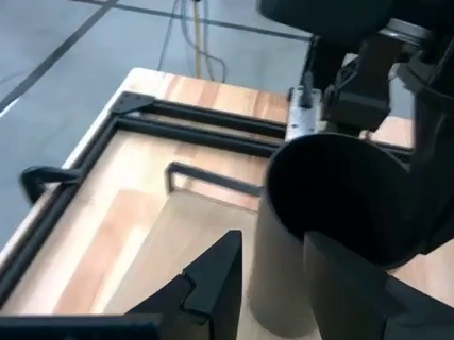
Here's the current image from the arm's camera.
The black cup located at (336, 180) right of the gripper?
yes
